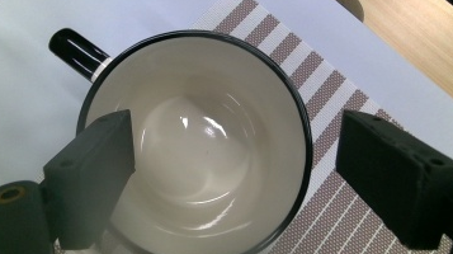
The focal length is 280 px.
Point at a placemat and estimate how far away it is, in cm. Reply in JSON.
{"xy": [335, 230], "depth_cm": 19.1}
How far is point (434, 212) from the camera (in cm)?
6.3
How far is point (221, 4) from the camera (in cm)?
21.8
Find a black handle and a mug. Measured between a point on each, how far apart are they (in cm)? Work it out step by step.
Black handle: pixel (70, 47), depth ~ 11.9 cm
Mug: pixel (183, 182), depth ~ 18.0 cm
Gap in the image plane ~ 8.6 cm
Depth gap = 18.0 - 11.9 = 6.1 cm
Total distance = sqrt(gap in the image plane**2 + depth gap**2) = sqrt(8.6**2 + 6.1**2) = 10.5 cm
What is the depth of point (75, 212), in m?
0.064
